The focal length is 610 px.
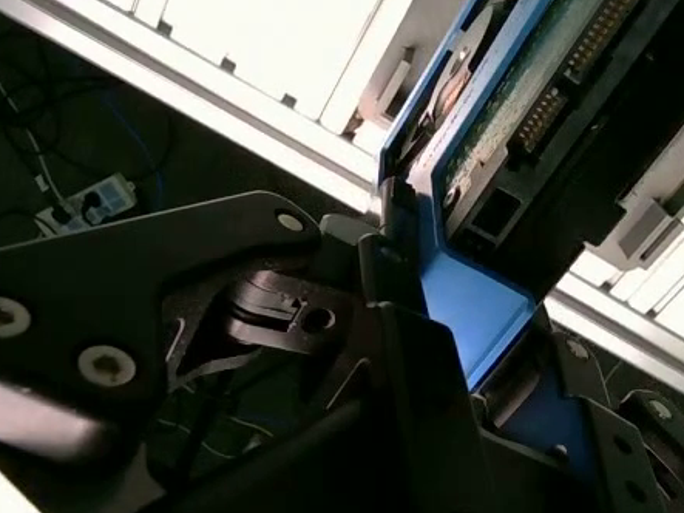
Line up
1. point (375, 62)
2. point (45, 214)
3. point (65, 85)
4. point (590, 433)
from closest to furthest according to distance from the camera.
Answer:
point (590, 433)
point (375, 62)
point (65, 85)
point (45, 214)

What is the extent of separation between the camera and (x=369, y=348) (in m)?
0.094

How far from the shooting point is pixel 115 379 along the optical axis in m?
0.070

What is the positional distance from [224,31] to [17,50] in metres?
1.059

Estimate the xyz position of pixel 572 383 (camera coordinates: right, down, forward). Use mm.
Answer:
(43, 24, 109)

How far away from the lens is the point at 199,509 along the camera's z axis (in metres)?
0.063

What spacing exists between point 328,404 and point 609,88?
0.243 feet

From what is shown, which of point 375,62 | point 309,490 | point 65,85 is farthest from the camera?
point 65,85

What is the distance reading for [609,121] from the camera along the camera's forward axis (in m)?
0.108

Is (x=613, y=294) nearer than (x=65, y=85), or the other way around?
(x=613, y=294)

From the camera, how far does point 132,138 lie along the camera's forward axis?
1275 millimetres

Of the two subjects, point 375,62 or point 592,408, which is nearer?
point 592,408

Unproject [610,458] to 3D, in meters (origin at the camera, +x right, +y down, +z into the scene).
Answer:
(0.041, 0.030, 0.087)

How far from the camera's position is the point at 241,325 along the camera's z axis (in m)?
0.108

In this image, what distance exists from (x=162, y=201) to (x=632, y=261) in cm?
112.1

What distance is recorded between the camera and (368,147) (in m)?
0.377

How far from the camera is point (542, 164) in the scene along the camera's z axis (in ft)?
0.384

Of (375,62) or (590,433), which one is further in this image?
(375,62)

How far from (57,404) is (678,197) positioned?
0.368m

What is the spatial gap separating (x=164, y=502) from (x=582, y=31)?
0.106 metres

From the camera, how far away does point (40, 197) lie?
53.33 inches

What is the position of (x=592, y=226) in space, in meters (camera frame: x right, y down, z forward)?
(0.049, -0.006, 0.117)

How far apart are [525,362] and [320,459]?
66 millimetres
